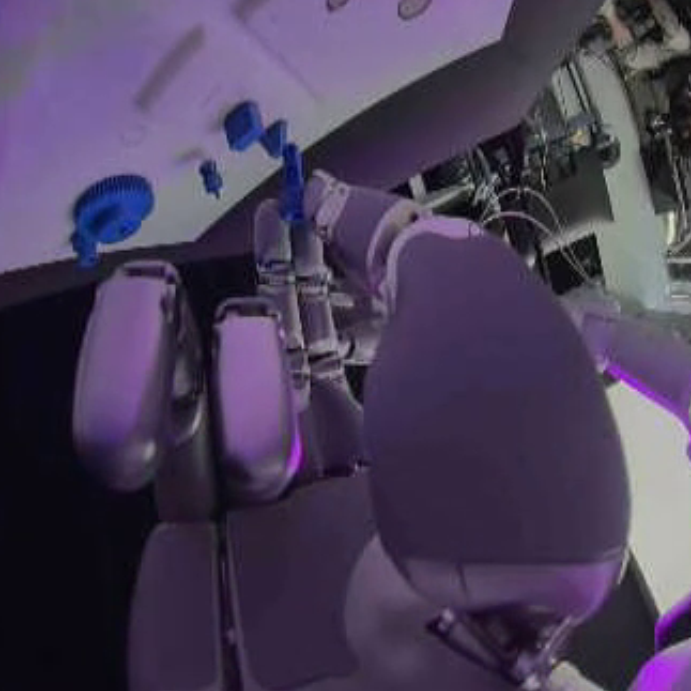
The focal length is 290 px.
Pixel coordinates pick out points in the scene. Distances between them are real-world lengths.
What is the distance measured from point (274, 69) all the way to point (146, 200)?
119 mm

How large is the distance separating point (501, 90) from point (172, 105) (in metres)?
0.393

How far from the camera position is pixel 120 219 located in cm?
16.5

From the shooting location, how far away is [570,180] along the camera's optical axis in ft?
3.500

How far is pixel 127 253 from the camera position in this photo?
0.855 ft

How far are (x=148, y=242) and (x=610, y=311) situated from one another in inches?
25.92

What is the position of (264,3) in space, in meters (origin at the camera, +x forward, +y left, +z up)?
(0.088, 0.040, 0.118)

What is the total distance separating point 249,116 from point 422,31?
0.124m

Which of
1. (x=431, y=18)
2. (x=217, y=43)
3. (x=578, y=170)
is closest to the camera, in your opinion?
(x=217, y=43)

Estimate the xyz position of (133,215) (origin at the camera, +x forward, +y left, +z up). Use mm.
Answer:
(172, 158, 71)

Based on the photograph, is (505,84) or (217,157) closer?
(217,157)

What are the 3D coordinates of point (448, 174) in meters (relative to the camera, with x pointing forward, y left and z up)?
(1.553, -0.618, 0.828)

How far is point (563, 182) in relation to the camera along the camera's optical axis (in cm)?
109.0

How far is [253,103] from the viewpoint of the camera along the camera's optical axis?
0.493ft

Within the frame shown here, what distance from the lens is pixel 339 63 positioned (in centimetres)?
15.1

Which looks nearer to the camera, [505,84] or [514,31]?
[514,31]

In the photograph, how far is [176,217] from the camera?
253 mm

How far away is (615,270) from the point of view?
80.45 inches

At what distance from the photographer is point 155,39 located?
0.079m

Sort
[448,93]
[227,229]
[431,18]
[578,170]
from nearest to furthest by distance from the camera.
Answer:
[431,18]
[448,93]
[227,229]
[578,170]

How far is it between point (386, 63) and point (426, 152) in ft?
1.098

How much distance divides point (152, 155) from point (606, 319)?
59.6cm

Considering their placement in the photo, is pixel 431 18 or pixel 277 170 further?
pixel 277 170
